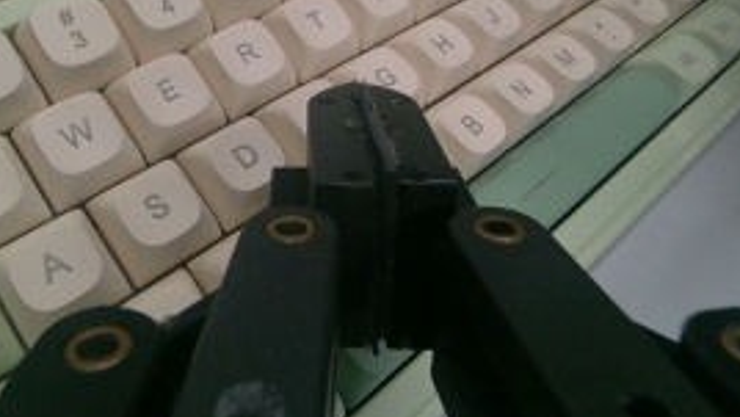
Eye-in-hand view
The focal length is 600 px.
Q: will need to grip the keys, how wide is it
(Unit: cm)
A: About 1.6 cm across.
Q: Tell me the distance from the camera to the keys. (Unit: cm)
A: Around 11.5 cm.
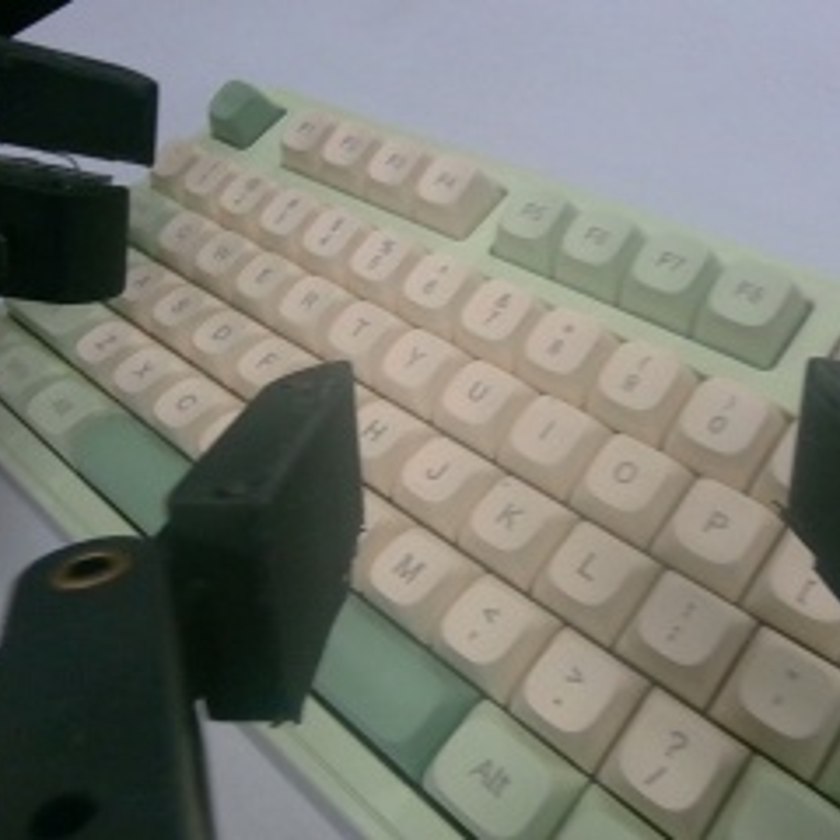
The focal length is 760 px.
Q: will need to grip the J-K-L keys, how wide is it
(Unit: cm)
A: About 1.7 cm across.
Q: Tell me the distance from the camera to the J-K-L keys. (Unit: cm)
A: Around 14.2 cm.
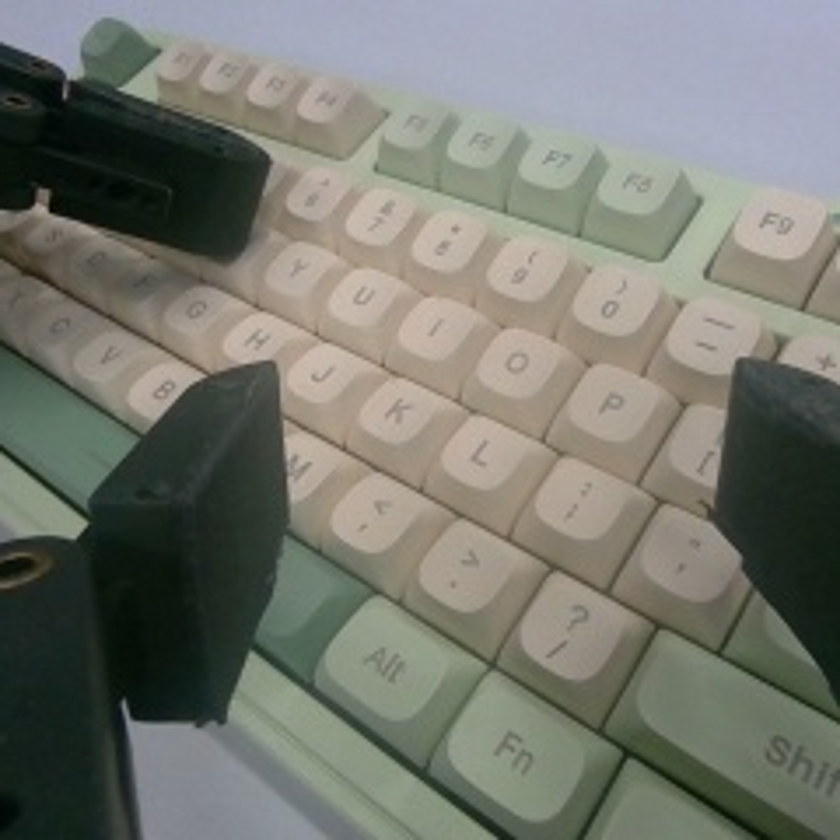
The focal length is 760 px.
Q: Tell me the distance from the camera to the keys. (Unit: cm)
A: Around 12.4 cm.
